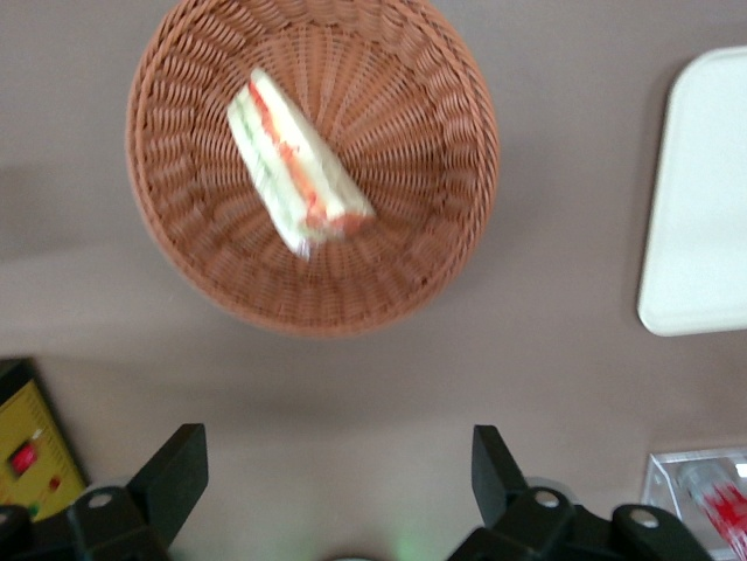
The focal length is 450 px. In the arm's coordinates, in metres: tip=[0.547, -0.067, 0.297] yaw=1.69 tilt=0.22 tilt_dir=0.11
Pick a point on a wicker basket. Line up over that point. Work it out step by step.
Wicker basket: at (388, 81)
Going straight down, the gripper lands at: (361, 229)
Error right in the image ≈ 0.024 m
Error up in the image ≈ 0.125 m
Image right, in the arm's axes = (cos(yaw), sin(yaw)) = (cos(1.69), sin(1.69)) = (-0.119, 0.993)
Image up, in the arm's axes = (-sin(yaw), cos(yaw)) = (-0.993, -0.119)
Move = error right × image right + error up × image up = 0.024 × (-0.119, 0.993) + 0.125 × (-0.993, -0.119) = (-0.127, 0.009) m
New position = tip + move = (0.547, -0.067) + (-0.127, 0.009) = (0.420, -0.058) m
Distance to move = √((-0.127)² + 0.009²) = 0.127 m
Already lined up (within 0.02 m)? 0.127 ≥ 0.02, so no
